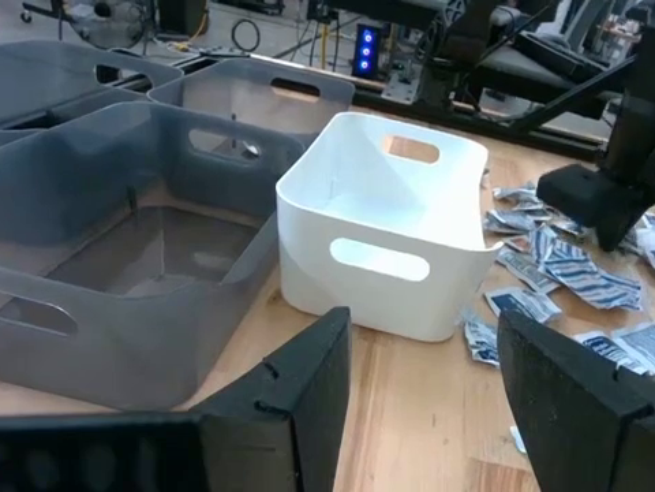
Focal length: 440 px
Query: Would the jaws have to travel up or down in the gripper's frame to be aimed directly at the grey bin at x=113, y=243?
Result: Down
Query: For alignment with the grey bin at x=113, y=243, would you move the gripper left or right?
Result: Left
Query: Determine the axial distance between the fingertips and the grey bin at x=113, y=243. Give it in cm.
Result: 22.7 centimetres
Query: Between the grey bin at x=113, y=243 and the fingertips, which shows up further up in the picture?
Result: The grey bin at x=113, y=243
